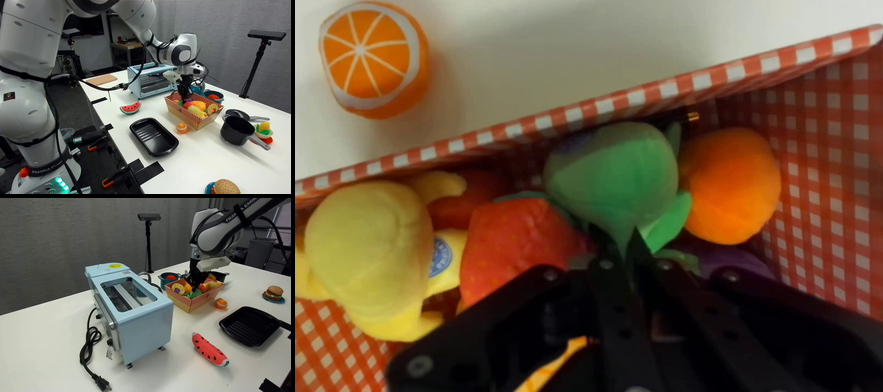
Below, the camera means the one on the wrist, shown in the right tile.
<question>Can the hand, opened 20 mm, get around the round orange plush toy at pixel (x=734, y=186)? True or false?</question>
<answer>False.</answer>
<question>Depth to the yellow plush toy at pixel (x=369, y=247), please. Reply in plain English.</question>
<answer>Around 144 mm.</answer>
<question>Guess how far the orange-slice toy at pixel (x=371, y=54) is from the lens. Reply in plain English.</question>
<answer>184 mm.</answer>
